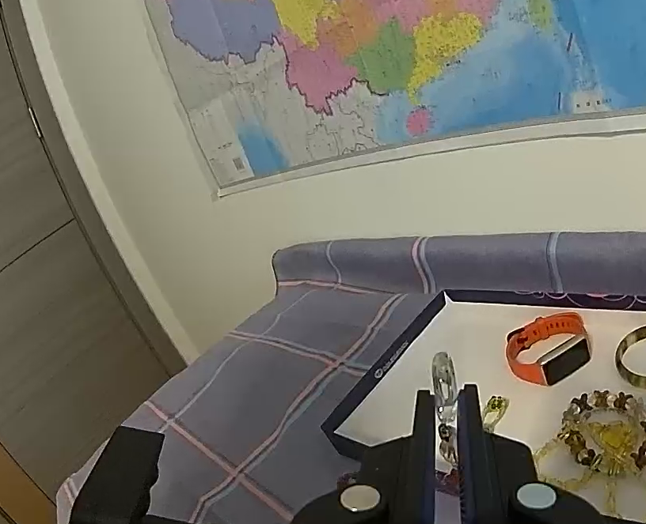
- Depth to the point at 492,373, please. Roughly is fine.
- around 14 in
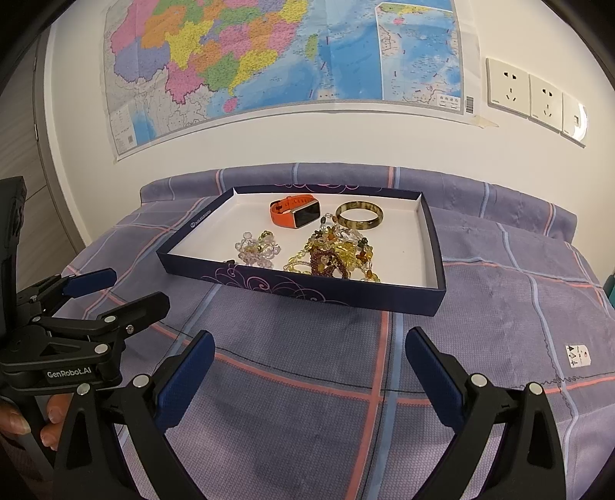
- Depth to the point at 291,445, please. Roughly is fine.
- around 4 in
